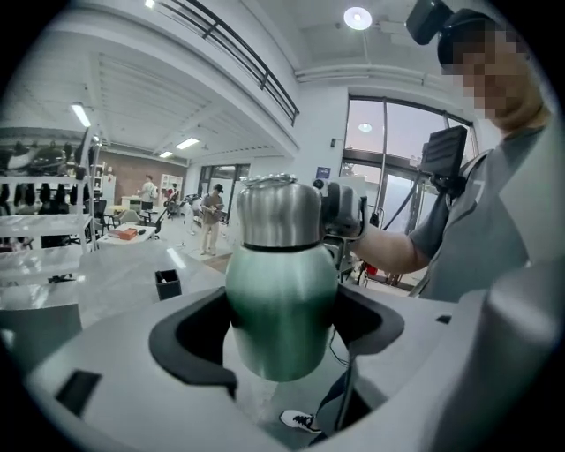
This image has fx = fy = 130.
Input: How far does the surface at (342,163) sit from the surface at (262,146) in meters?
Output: 2.14 m
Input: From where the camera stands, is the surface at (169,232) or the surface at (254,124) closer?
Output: The surface at (254,124)
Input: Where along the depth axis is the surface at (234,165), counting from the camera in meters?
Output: 4.36 m
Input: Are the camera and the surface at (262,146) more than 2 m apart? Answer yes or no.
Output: Yes
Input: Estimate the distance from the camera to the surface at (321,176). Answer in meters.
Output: 2.78 m
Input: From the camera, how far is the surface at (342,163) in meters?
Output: 2.81 m
